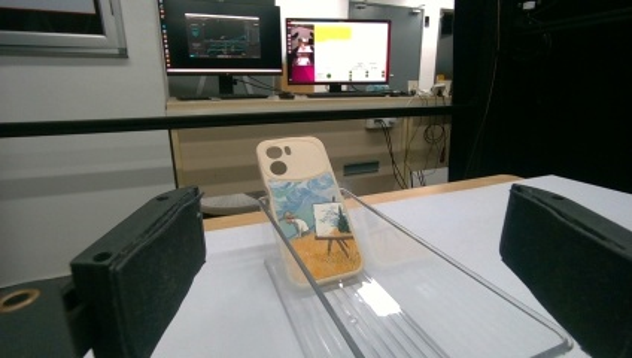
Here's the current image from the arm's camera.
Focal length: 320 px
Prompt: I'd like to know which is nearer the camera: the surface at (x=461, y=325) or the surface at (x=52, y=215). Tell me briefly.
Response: Closer: the surface at (x=461, y=325)

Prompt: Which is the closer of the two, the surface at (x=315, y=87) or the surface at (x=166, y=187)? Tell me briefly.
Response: The surface at (x=166, y=187) is in front.

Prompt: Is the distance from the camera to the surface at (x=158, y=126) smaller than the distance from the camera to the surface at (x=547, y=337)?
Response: No.

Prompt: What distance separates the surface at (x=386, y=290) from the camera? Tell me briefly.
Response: Somewhere near 0.304 metres.

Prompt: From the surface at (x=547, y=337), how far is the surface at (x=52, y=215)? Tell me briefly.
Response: About 1.559 metres apart.

